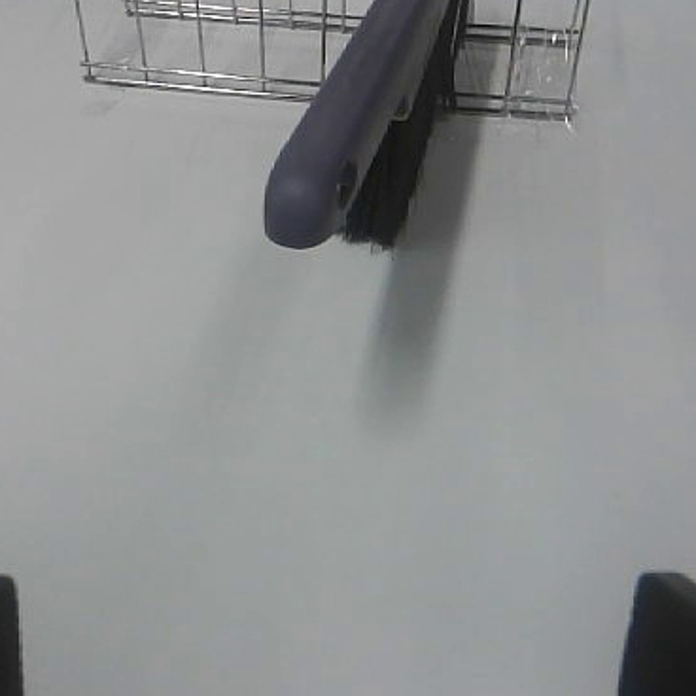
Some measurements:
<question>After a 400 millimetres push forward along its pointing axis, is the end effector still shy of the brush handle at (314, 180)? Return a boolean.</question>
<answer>false</answer>
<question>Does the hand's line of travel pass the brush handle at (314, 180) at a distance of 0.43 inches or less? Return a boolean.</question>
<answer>false</answer>
